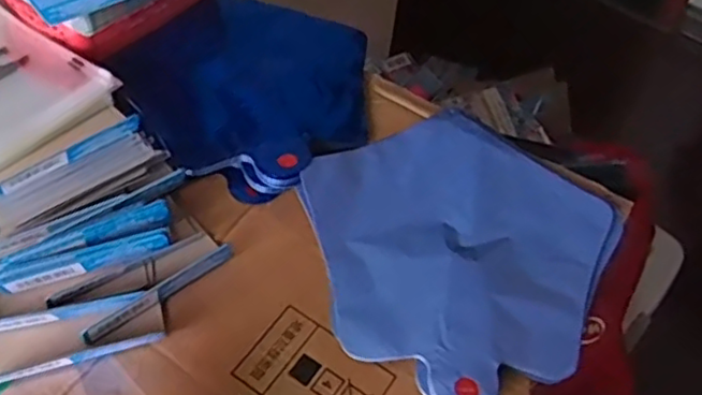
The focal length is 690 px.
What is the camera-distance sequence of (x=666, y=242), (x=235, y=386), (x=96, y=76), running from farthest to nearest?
(x=666, y=242) → (x=96, y=76) → (x=235, y=386)

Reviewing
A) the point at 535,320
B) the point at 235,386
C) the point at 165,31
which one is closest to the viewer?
the point at 235,386

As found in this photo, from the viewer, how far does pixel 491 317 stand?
1.601 ft

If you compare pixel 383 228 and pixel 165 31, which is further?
pixel 165 31

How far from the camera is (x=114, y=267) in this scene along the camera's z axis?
475mm

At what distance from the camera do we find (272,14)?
2.317 ft

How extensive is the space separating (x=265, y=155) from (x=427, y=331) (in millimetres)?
195

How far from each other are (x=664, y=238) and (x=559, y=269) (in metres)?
0.703

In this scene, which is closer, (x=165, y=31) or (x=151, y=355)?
(x=151, y=355)

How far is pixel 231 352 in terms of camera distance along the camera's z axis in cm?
46.9

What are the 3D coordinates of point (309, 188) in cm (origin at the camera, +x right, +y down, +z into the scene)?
(-3.2, -0.7, 53.6)

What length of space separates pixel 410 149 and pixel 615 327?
1.536ft

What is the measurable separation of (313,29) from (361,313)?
1.032ft

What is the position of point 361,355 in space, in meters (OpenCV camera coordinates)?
(0.007, 0.108, 0.470)

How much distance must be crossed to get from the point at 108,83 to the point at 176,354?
246 millimetres

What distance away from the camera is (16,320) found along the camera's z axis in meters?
0.449

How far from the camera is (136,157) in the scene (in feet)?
1.747

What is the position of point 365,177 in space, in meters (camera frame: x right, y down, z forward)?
(0.012, -0.016, 0.560)

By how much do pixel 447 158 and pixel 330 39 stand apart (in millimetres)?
176

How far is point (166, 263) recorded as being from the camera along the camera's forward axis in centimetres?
50.3

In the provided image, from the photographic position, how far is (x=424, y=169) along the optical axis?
0.572m

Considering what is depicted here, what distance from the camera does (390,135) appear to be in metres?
0.601

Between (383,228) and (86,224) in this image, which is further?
(383,228)
